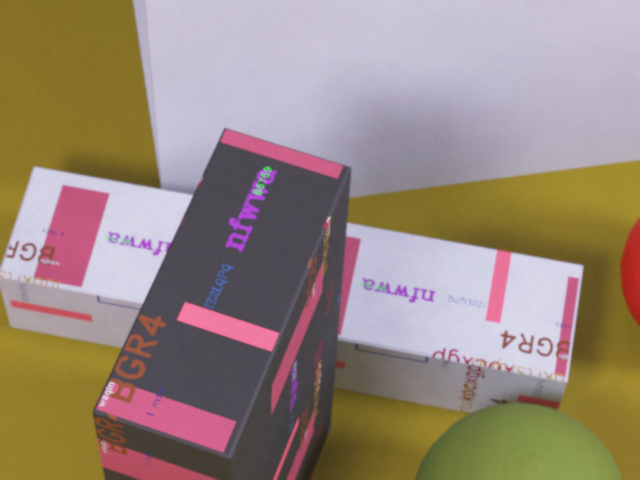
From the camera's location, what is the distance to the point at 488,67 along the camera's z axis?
629 millimetres

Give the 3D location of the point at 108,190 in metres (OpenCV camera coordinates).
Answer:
(-0.075, -0.017, 0.641)

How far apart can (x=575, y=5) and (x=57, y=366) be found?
221 millimetres

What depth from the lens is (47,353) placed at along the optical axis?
0.650 metres

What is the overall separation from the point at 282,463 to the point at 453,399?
0.109m

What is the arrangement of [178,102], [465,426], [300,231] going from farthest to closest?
[178,102] > [465,426] > [300,231]

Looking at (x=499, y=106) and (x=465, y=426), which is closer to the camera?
(x=465, y=426)

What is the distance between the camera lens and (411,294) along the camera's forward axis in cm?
62.3

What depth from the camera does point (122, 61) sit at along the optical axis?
71.6 centimetres

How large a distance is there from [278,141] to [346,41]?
59mm

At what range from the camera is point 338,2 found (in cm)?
58.3

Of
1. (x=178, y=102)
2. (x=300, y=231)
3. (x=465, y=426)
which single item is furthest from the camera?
(x=178, y=102)

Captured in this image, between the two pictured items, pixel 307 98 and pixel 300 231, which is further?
pixel 307 98

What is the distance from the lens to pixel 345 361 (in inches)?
24.67

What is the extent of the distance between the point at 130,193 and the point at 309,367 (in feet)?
0.440

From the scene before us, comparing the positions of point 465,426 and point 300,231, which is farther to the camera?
point 465,426

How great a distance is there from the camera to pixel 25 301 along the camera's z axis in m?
0.635

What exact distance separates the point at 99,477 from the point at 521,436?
15.3 cm

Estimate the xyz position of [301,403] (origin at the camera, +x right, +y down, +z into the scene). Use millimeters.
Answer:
(-6, 49, 543)

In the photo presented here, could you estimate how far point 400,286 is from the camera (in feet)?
2.048

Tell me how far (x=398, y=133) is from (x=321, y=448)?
0.117 meters

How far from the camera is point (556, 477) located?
21.92 inches

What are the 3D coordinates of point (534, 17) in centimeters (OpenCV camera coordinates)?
(7.2, -7.5, 60.8)
